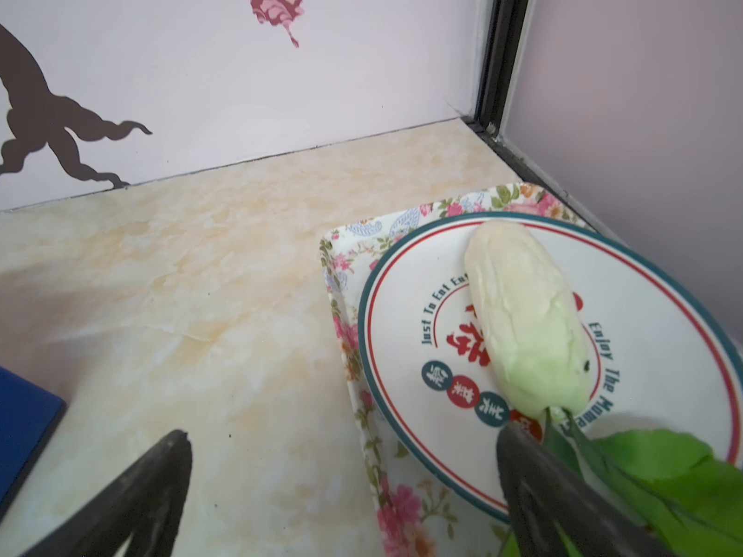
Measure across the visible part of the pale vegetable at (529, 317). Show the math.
Real size ≈ 5.4 cm
Opposite edges: (482, 332), (575, 304)
Apparent size = sqrt((575 - 482)^2 + (332 - 304)^2) = 97 px
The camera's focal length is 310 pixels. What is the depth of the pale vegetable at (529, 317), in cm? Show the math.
Distance = focal length * real size / apparent size = 310 * 5.4 / 97 = 17.3 cm
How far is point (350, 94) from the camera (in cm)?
44.6
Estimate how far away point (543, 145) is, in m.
0.383
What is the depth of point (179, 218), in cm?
38.2
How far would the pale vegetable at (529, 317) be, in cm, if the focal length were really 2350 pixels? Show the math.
Distance = focal length * real size / apparent size = 2350 * 5.4 / 97 = 130.8 cm
